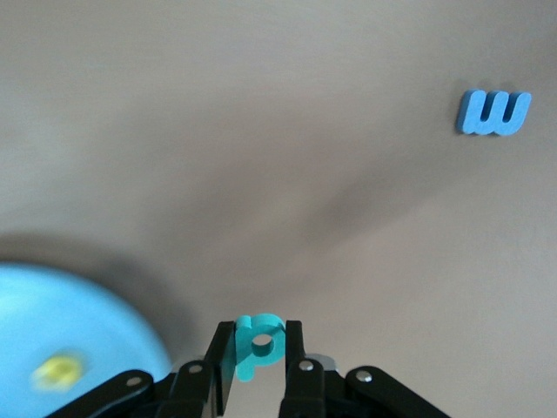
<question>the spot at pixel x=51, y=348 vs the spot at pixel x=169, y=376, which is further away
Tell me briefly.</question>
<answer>It would be the spot at pixel x=51, y=348.</answer>
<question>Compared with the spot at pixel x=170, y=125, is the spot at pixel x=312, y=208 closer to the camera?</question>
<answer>No</answer>
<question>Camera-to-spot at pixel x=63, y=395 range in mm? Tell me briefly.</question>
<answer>260 millimetres, roughly.</answer>
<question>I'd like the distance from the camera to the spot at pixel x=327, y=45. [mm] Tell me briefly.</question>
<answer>Estimated at 174 millimetres.</answer>
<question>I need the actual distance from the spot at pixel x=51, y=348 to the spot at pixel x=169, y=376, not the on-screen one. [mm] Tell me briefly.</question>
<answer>Estimated: 175 millimetres.</answer>
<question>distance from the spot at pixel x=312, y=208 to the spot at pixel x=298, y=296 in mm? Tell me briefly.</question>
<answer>About 69 millimetres.</answer>
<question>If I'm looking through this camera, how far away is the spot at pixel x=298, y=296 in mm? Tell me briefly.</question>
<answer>Somewhere near 242 millimetres.</answer>
